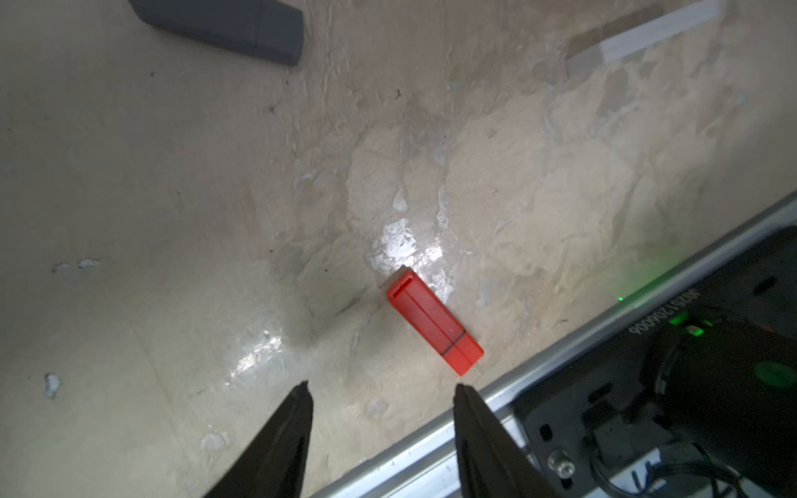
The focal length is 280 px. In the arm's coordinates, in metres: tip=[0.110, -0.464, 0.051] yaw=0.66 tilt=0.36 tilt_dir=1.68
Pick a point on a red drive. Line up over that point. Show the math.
Red drive: pixel (411, 296)
Going straight down, the gripper lands at: (372, 344)
Gap right in the picture ≈ 0.017 m
Gap up in the picture ≈ 0.024 m
Picture right, in the arm's axes = (cos(yaw), sin(yaw)) = (cos(0.66), sin(0.66)) = (0.790, 0.613)
Picture up, in the arm's axes = (-sin(yaw), cos(yaw)) = (-0.613, 0.790)
Move = gap right × picture right + gap up × picture up = 0.017 × (0.790, 0.613) + 0.024 × (-0.613, 0.790) = (-0.001, 0.029) m
Goal = tip + move = (0.110, -0.464) + (-0.001, 0.029) = (0.109, -0.435) m
Distance to move = √((-0.001)² + 0.029²) = 0.029 m
Lined up before moving (within 0.02 m)? 0.029 ≥ 0.02, so no
